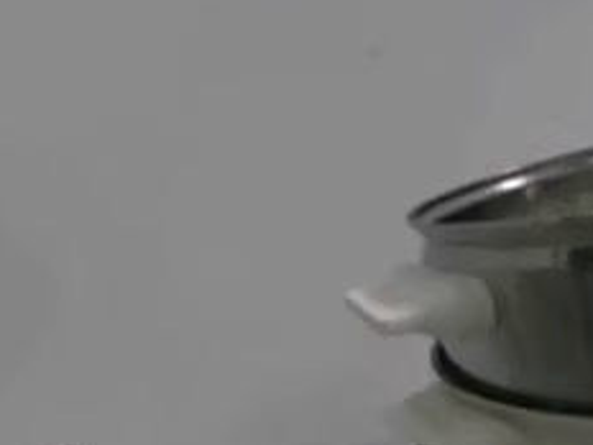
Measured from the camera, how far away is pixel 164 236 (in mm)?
679

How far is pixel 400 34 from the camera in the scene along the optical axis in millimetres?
690

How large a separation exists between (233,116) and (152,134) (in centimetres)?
6.7

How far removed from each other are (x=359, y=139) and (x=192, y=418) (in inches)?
10.58

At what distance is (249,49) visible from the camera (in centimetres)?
67.4

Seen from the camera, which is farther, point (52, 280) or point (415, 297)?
point (52, 280)

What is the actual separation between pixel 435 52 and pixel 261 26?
14.1cm

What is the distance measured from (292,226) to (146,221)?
119mm

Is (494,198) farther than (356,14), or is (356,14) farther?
(356,14)

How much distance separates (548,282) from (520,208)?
204 millimetres

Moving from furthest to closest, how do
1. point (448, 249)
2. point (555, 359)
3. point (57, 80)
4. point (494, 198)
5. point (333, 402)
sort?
point (333, 402) → point (57, 80) → point (494, 198) → point (448, 249) → point (555, 359)

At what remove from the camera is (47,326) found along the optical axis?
2.207 feet

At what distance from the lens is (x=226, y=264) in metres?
0.69

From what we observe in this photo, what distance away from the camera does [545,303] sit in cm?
30.6

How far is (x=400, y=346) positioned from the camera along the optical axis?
0.72m

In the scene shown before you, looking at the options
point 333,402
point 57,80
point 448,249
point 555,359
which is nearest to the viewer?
point 555,359

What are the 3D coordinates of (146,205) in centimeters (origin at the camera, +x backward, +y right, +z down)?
(-67.4, -12.2, -1.3)

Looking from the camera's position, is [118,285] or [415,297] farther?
[118,285]

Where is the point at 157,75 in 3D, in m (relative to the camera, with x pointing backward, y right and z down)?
(-0.666, -0.112, -0.116)

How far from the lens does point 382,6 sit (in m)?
0.69

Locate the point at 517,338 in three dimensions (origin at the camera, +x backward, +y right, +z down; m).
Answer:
(-0.320, 0.081, 0.044)

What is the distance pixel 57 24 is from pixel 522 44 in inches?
14.61

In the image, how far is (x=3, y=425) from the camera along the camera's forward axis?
0.68 meters
